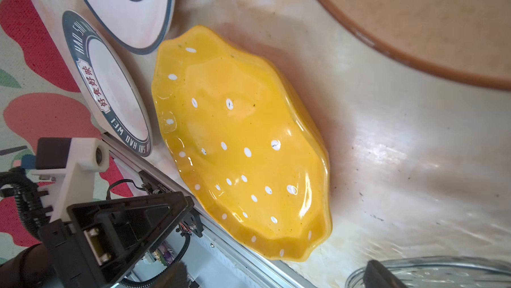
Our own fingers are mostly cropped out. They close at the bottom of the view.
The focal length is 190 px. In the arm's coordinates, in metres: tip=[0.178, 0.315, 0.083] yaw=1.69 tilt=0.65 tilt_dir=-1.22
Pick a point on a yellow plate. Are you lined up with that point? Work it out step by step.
Yellow plate: pixel (243, 139)
Going straight down, the gripper lands at: (323, 198)
Offset right in the picture ~ -0.074 m
Offset up in the picture ~ 0.021 m
Picture right, in the arm's axes = (cos(yaw), sin(yaw)) = (cos(1.69), sin(1.69)) = (-0.119, 0.993)
Picture up, in the arm's axes = (-sin(yaw), cos(yaw)) = (-0.993, -0.119)
Move = offset right * picture right + offset up * picture up = -0.074 * (-0.119, 0.993) + 0.021 * (-0.993, -0.119) = (-0.012, -0.076) m
New position = tip + move = (0.178, 0.315) + (-0.012, -0.076) = (0.166, 0.239) m
Distance to move = sqrt((-0.012)**2 + (-0.076)**2) = 0.077 m
Lined up (within 0.02 m)? 0.077 >= 0.02, so no
